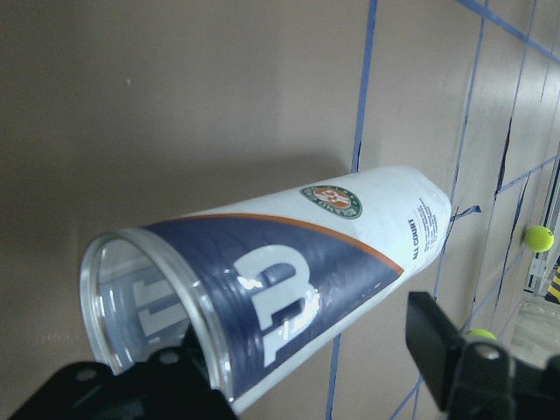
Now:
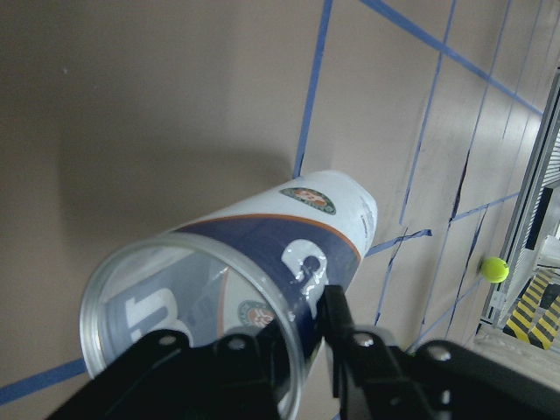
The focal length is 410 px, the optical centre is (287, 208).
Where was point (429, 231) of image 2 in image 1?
[477, 207]
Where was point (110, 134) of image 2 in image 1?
[179, 146]
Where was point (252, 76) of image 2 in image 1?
[309, 65]
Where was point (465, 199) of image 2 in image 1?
[508, 170]
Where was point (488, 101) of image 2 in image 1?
[527, 63]
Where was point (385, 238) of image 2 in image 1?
hidden
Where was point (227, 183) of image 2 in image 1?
[292, 183]
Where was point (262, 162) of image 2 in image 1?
[323, 156]
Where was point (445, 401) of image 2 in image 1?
on the gripper
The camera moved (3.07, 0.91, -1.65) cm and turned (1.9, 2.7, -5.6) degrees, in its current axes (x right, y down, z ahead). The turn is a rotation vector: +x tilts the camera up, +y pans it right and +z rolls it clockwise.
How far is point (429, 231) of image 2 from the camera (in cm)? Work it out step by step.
Match in image 1: (477, 207)
Lens distortion: small
Without the rotation = (477, 207) rotated by (-1.9, -2.7, 5.6) degrees = (453, 238)
Disparity in x = 453 - 429 = 24 px
Pixels from centre = 453 - 287 = 166 px
Depth = (focal length * move right - pixels from centre * move ahead) / disparity = (410 * 3.07 - 166 * (-1.65)) / 24 = (1258.7 - (-273.9)) / 24 = 1532.6 / 24 = 63.9 cm
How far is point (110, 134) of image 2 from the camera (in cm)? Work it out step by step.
Match in image 1: (179, 146)
Lens distortion: small
Without the rotation = (179, 146) rotated by (-1.9, -2.7, 5.6) degrees = (165, 148)
Disparity in x = 165 - 110 = 55 px
Pixels from centre = 165 - 287 = -122 px
Depth = (focal length * move right - pixels from centre * move ahead) / disparity = (410 * 3.07 - (-122) * (-1.65)) / 55 = (1258.7 - 201.3) / 55 = 1057.4 / 55 = 19.2 cm
